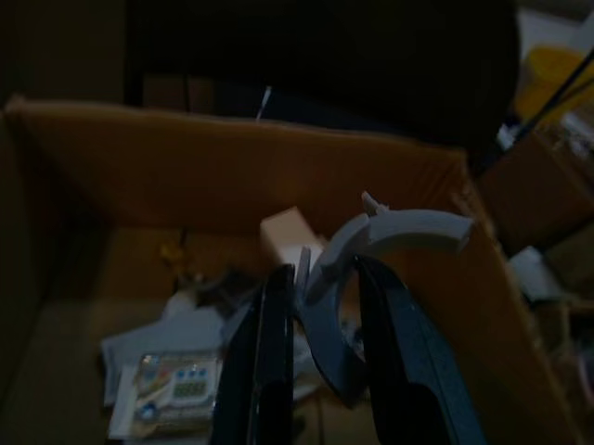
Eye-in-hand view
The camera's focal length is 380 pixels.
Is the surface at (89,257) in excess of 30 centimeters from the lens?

Yes

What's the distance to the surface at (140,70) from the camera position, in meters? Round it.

About 0.38 meters from the camera.

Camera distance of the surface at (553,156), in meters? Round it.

Maybe 0.87 meters.

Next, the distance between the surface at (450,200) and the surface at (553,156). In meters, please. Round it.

Looks like 0.68 meters.

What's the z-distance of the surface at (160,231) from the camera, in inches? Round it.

The surface at (160,231) sits about 17 inches away.

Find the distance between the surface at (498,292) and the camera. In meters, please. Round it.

Looks like 0.31 meters.

